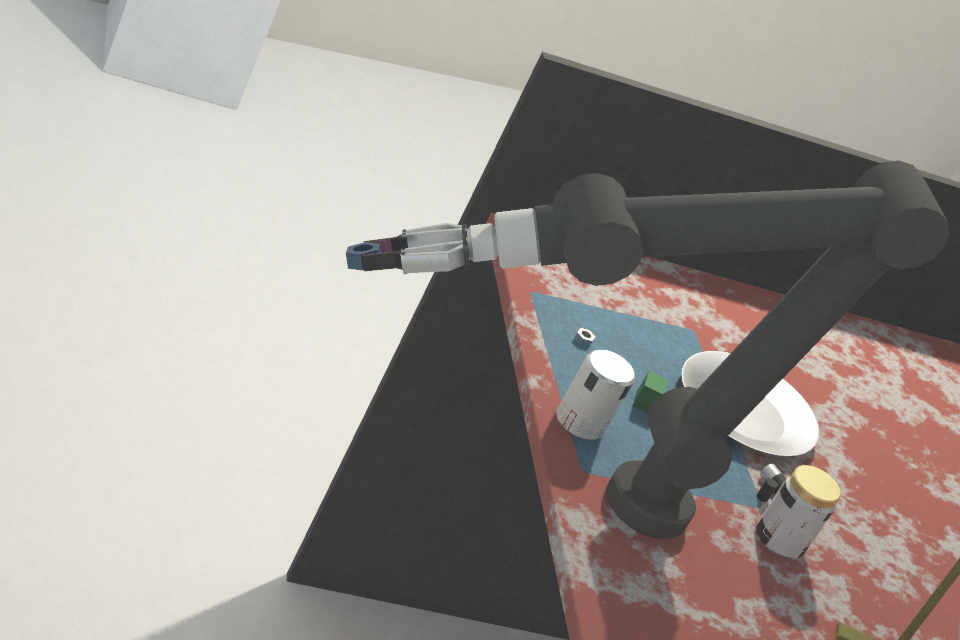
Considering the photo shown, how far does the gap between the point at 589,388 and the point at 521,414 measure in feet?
2.630

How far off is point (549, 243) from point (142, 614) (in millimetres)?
1475

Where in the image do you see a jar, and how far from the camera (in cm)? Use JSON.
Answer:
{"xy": [798, 512], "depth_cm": 266.1}

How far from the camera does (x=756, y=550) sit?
269.7cm

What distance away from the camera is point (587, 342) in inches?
114.88

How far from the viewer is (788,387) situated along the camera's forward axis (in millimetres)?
3027

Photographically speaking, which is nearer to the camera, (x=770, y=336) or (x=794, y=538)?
(x=770, y=336)

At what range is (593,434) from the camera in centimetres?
272.9

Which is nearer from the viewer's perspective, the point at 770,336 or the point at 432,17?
the point at 770,336

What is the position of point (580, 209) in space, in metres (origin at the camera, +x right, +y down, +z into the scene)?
(0.117, -0.129, 2.296)

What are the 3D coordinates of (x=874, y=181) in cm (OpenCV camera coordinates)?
(48.2, -16.9, 240.5)

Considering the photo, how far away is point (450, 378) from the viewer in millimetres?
3413

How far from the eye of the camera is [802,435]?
2947 mm

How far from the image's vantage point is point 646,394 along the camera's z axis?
2835 mm

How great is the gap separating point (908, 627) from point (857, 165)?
923 millimetres

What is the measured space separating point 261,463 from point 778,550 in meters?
1.473

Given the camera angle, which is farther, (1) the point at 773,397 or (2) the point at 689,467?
(1) the point at 773,397

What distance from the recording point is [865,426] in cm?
306.8
